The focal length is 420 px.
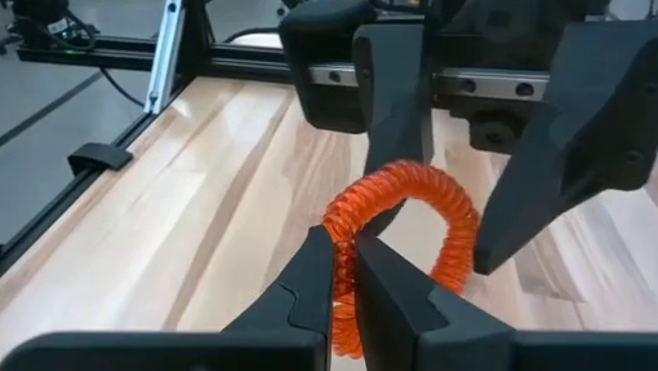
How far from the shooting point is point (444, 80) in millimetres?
173

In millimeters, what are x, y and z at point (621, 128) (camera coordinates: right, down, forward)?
(87, -17, 130)

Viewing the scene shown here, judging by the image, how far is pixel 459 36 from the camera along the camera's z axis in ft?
0.535

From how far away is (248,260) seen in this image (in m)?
0.302

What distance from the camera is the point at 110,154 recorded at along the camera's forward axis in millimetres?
382

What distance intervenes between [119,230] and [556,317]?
0.316m

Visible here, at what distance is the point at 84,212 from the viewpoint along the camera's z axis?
1.089 feet

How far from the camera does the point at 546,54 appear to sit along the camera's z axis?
0.501 feet

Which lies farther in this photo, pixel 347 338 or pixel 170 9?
pixel 170 9

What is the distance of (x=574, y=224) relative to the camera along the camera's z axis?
1.146ft

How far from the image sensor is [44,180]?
4.876 ft

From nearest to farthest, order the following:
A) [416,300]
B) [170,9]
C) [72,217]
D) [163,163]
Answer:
[416,300]
[72,217]
[163,163]
[170,9]

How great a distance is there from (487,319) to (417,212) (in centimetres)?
29.1

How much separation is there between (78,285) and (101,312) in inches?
1.26

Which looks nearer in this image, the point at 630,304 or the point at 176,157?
the point at 630,304

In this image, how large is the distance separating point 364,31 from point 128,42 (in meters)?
0.518

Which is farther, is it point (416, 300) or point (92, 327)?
point (92, 327)

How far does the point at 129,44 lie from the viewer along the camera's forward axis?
56.3cm

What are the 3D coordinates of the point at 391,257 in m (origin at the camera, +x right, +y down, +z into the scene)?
(0.013, 0.015, 0.089)

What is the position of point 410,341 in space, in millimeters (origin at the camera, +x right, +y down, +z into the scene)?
(12, 23, 62)

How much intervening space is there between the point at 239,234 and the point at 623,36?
263 millimetres

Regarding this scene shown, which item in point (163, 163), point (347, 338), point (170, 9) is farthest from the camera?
point (170, 9)

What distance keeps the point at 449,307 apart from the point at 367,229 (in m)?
0.042
